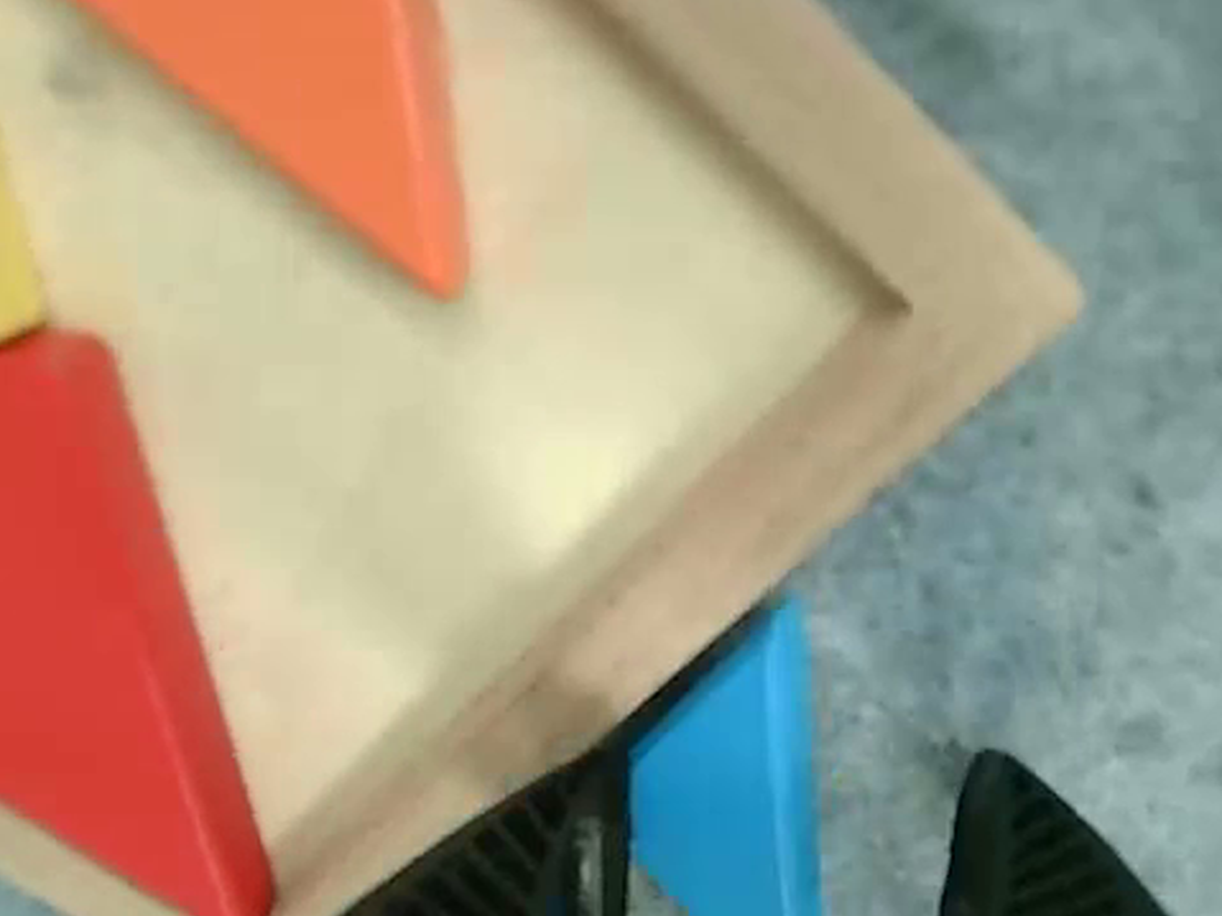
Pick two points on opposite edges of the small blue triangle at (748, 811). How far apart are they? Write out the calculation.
Actual size ≈ 1.9 cm
Endpoints: (634, 818), (815, 807)
Apparent size = √((815 - 634)² + (818 - 807)²) = 181 px
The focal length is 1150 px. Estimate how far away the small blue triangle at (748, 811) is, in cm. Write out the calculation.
Distance = focal length × actual size / apparent size = 1150 × 1.9 / 181 = 12.1 cm
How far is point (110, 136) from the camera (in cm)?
9.5
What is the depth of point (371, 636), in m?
0.118
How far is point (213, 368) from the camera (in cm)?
10.4
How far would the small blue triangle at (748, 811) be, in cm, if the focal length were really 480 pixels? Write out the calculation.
Distance = focal length × actual size / apparent size = 480 × 1.9 / 181 = 5.0 cm
